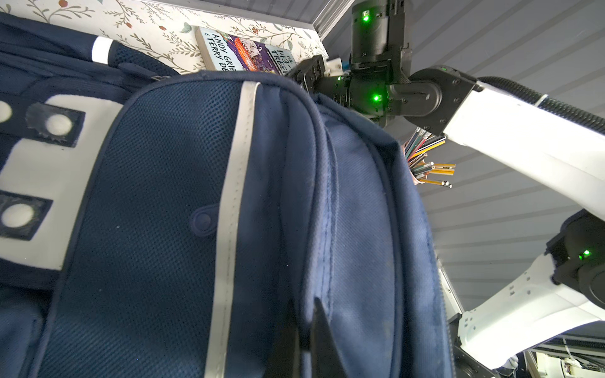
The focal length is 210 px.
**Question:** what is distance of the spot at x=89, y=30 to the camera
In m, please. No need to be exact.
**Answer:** 0.27 meters.

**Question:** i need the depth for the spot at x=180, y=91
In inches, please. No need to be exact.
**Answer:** 5 inches.

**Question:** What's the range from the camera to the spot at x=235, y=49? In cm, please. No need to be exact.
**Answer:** 38 centimeters.

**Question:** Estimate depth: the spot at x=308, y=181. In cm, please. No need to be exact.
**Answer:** 9 centimeters.

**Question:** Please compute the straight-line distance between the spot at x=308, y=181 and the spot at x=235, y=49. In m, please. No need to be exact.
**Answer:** 0.39 meters.

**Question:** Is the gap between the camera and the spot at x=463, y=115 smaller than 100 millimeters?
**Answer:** Nope.

